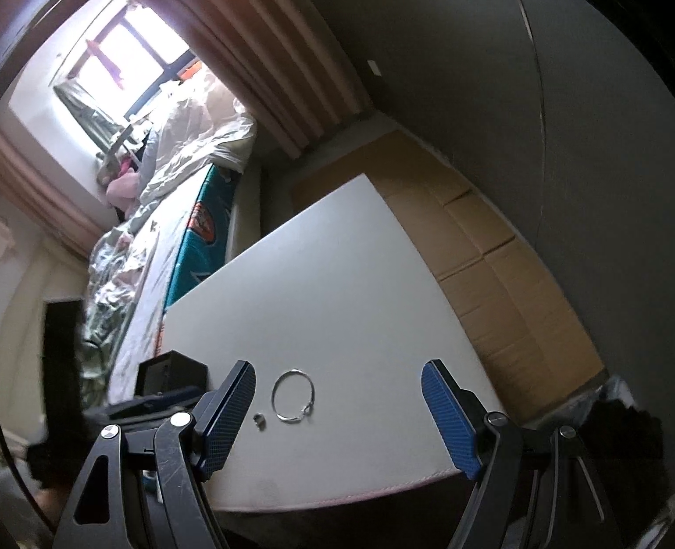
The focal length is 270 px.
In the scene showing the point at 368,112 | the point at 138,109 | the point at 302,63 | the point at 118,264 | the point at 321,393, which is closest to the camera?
the point at 321,393

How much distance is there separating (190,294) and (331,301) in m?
0.30

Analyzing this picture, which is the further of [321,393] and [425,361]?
[321,393]

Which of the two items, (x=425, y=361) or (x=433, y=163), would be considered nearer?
(x=425, y=361)

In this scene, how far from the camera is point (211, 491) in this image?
0.664 feet

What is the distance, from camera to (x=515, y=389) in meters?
0.47

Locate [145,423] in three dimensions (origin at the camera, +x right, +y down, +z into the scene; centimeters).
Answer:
(-12.3, 9.2, 12.0)

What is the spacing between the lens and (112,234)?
0.94 metres

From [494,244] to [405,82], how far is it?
711 mm

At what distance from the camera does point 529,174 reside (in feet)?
1.55

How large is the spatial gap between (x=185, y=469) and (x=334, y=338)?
0.20 metres

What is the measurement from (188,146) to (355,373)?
146.6cm

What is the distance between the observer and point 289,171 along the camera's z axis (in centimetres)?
151.5

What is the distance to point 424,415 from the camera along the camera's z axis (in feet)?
0.56

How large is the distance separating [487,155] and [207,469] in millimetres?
832

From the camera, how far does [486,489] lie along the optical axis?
1.62 inches

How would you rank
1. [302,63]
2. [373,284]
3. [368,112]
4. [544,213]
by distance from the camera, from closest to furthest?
[373,284]
[544,213]
[302,63]
[368,112]

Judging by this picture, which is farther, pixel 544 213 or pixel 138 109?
pixel 138 109

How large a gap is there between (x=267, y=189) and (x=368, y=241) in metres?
1.35

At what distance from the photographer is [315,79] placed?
1262 millimetres

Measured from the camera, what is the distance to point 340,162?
133.1 centimetres

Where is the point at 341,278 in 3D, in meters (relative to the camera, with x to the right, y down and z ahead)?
(0.005, 0.004, 0.284)

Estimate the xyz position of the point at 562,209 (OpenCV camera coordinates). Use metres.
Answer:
(0.465, -0.146, 0.406)
